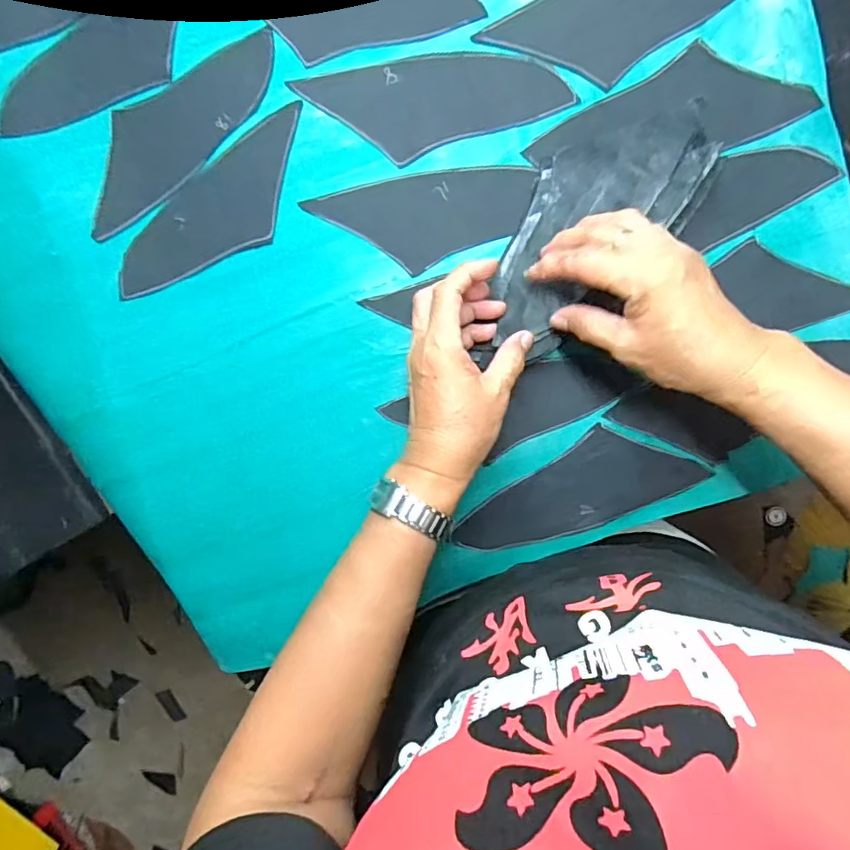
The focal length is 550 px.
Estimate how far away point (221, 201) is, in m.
0.416
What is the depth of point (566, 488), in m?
0.432
